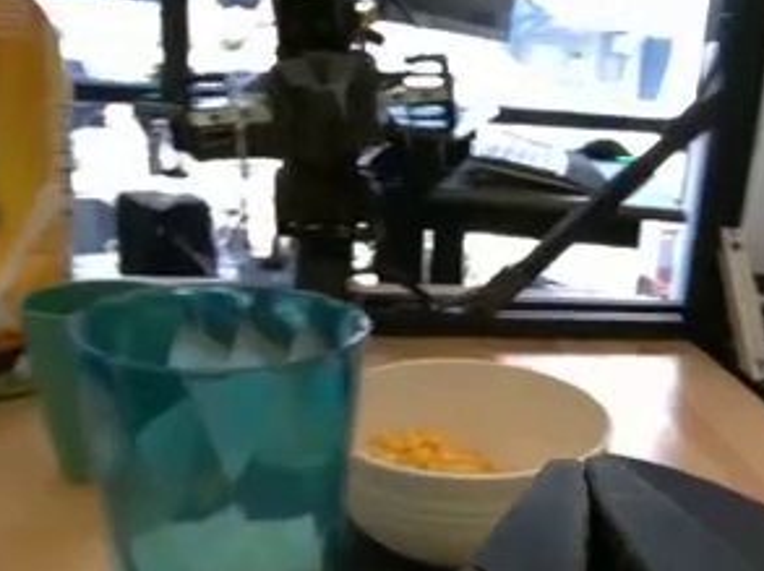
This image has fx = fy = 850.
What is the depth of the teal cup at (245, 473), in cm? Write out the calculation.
Real size ≈ 7.1 cm
Edges: (95, 465), (345, 479)
Size in pixels = √((345 - 95)² + (479 - 465)²) = 250 px
Depth = focal length · real size / size in pixels = 850 · 7.1 / 250 = 24.1 cm
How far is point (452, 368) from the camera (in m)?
0.496
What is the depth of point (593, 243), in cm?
81.2
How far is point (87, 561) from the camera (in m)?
0.403
